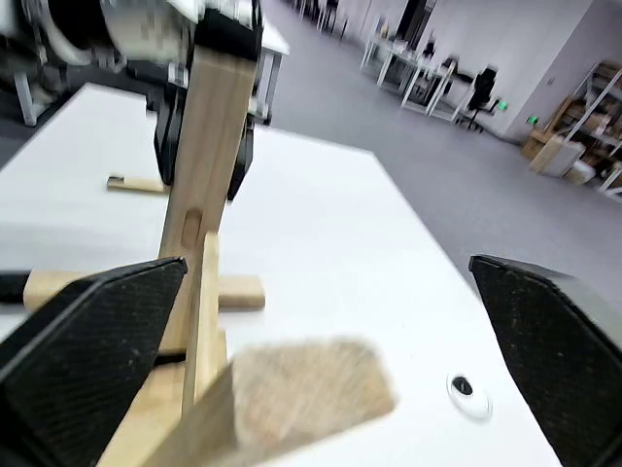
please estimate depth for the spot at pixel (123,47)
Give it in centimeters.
25.7 centimeters.
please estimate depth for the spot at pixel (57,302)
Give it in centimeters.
5.8 centimeters.
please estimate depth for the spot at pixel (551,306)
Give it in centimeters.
6.4 centimeters.
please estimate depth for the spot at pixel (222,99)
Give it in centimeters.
18.8 centimeters.
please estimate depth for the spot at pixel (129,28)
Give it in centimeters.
24.8 centimeters.
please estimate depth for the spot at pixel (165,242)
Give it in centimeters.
22.1 centimeters.
